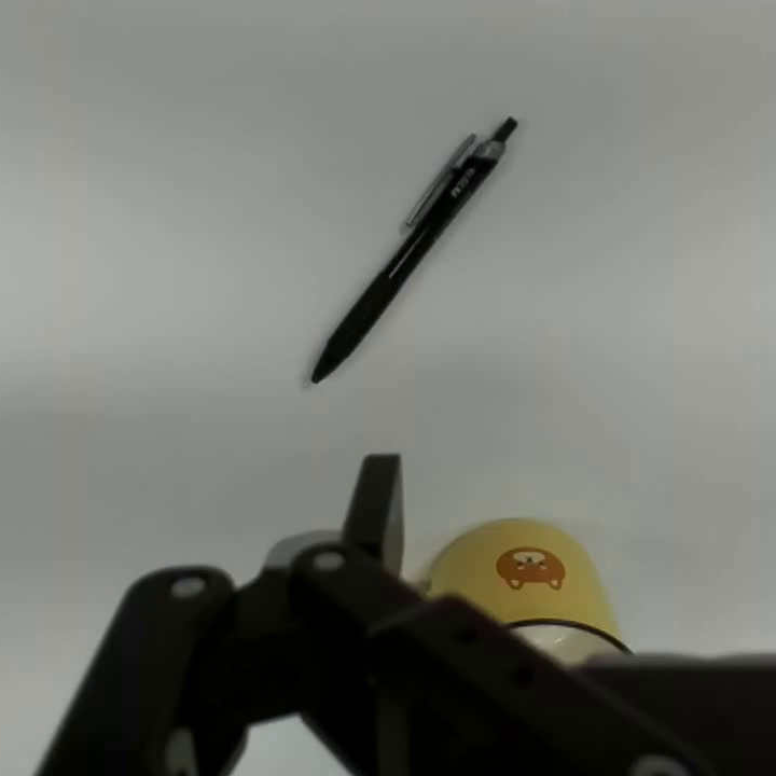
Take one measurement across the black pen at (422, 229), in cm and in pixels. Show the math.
Physical size ~ 13.5 cm
Edge pixels: (312, 377), (503, 122)
Size in the image = sqrt((503 - 312)**2 + (377 - 122)**2) = 319 px
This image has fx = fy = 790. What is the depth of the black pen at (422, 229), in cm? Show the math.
Distance from the camera = focal length * physical size / size in the image = 790 * 13.5 / 319 = 33.4 cm
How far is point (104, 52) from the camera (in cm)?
29.6
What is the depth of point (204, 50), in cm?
29.8
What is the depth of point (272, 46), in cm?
29.9
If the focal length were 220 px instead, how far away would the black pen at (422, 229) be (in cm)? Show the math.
Distance from the camera = focal length * physical size / size in the image = 220 * 13.5 / 319 = 9.3 cm
